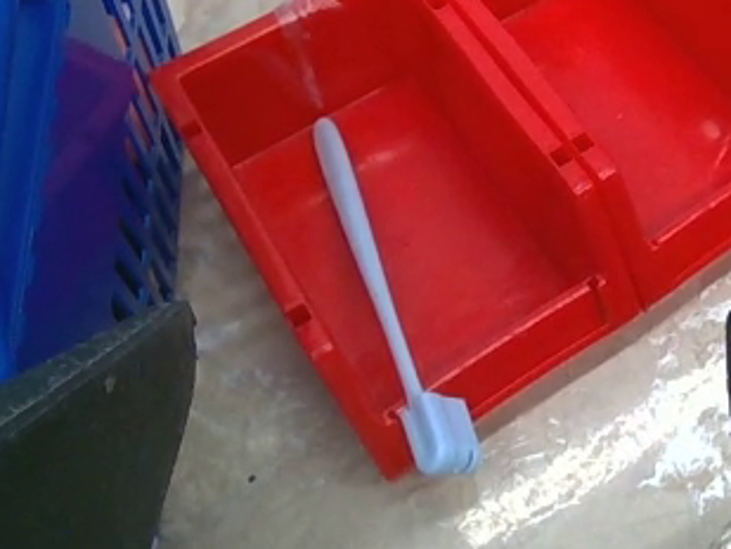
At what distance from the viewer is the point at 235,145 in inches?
16.76

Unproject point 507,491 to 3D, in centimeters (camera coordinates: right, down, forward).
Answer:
(5.7, 8.6, 37.4)

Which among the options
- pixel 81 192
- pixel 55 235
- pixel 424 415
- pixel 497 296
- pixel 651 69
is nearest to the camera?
pixel 55 235

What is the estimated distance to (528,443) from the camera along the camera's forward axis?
0.379 meters

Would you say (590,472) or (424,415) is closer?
(424,415)

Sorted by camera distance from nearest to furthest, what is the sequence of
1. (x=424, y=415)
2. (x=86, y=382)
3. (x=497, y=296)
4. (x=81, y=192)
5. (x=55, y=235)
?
(x=86, y=382) → (x=55, y=235) → (x=81, y=192) → (x=424, y=415) → (x=497, y=296)

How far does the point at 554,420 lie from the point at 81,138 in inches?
8.35

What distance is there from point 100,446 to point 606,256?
0.257m

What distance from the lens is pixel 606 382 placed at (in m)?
0.383

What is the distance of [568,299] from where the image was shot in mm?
352

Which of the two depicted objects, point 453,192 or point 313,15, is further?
point 453,192

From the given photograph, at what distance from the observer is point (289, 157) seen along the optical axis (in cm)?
43.9

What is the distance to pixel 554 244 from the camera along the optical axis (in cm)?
38.1

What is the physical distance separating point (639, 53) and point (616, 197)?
13.5cm

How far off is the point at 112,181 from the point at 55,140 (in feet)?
0.187

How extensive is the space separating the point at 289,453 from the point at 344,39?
0.577 ft

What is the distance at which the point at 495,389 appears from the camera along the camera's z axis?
0.354 m

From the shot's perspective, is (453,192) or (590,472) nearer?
(590,472)

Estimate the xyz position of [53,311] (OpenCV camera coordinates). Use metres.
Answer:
(-0.083, 0.009, 0.267)

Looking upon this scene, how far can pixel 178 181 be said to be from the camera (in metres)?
0.426

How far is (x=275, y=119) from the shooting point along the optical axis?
425mm

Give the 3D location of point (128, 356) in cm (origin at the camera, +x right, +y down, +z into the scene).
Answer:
(-3.0, 1.0, 12.8)

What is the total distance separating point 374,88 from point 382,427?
0.178m
